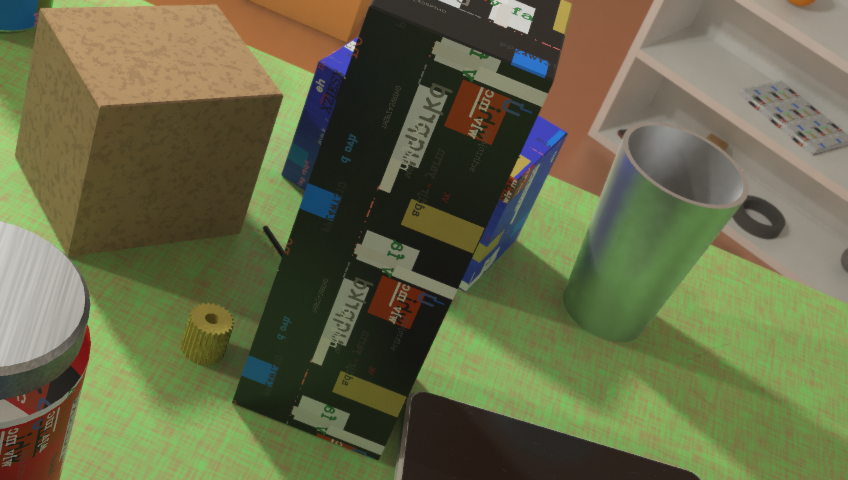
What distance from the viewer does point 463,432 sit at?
24.85 inches

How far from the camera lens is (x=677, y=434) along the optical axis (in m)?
0.693

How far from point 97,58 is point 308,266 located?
6.10 inches

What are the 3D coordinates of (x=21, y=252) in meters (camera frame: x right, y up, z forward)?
(-0.133, -0.004, 0.441)

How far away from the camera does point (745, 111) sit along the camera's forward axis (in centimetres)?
251.5

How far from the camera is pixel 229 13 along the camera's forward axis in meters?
2.613

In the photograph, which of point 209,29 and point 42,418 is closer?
point 42,418

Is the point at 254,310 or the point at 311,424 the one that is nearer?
the point at 311,424

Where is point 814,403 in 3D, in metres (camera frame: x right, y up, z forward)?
(0.221, -0.092, 0.751)

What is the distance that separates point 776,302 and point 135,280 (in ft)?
1.295

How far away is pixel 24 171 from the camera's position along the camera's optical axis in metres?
0.680

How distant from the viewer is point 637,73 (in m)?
2.654

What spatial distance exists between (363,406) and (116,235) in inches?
6.20

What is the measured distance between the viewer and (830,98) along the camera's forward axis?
259.8cm

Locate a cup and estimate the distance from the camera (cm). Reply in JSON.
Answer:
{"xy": [650, 227], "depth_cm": 67.7}

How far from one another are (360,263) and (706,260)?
34.4cm

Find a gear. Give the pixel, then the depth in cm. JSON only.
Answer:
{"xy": [207, 334], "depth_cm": 60.8}

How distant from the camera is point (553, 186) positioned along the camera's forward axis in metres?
0.834

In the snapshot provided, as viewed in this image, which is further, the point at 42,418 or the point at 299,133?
the point at 299,133
